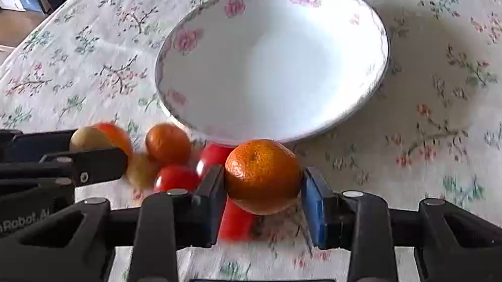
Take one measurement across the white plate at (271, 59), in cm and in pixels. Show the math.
True span: about 18.1 cm
Edges: (155, 68), (388, 55)
Span in the image = sqrt((388 - 155)^2 + (68 - 55)^2) = 233 px
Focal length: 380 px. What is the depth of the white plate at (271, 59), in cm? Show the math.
Distance = focal length * true span / span in the image = 380 * 18.1 / 233 = 29.5 cm
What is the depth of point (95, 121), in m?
0.312
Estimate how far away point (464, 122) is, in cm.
24.5
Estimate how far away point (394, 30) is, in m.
0.324
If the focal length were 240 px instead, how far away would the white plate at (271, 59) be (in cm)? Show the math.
Distance = focal length * true span / span in the image = 240 * 18.1 / 233 = 18.6 cm
